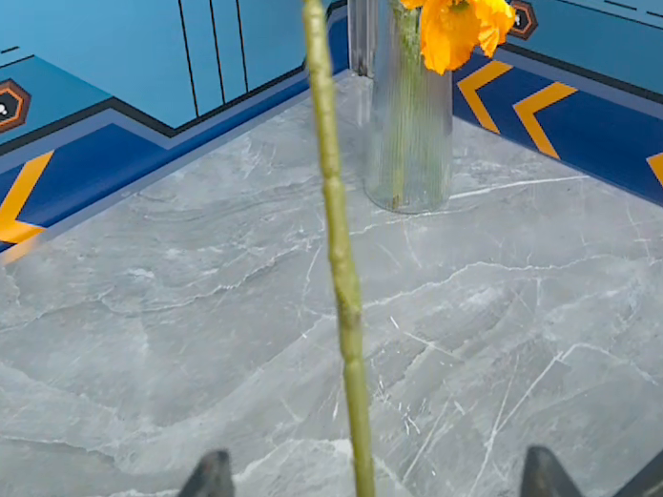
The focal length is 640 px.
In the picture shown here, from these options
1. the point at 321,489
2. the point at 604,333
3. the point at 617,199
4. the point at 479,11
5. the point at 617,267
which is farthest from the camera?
the point at 617,199

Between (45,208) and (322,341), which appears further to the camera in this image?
(45,208)

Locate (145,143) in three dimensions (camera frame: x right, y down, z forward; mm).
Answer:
(-196, -109, 690)

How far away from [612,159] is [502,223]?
199mm

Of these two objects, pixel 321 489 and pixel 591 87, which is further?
pixel 591 87

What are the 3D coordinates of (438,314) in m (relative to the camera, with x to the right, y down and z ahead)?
(0.087, 0.045, 0.525)

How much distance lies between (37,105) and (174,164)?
0.504ft

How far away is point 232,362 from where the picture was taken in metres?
0.503

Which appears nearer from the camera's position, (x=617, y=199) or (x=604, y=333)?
(x=604, y=333)

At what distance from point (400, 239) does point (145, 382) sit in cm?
23.7

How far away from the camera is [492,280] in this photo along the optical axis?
1.804 ft

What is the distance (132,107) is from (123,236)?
13.6 centimetres

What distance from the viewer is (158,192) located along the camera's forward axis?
0.653m

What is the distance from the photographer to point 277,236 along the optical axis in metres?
0.600

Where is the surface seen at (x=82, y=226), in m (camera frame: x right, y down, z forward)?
(-0.228, -0.024, 0.619)

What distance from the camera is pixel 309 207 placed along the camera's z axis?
24.74 inches

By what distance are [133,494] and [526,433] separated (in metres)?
0.252

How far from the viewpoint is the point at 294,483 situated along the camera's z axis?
43.5 centimetres

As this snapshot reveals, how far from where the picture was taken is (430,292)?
0.544 meters

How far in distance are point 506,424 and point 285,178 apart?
0.320 meters

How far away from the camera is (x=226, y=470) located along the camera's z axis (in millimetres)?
99

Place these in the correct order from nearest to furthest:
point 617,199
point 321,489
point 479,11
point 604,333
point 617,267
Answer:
point 479,11 → point 321,489 → point 604,333 → point 617,267 → point 617,199

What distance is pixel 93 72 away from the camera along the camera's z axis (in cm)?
61.3
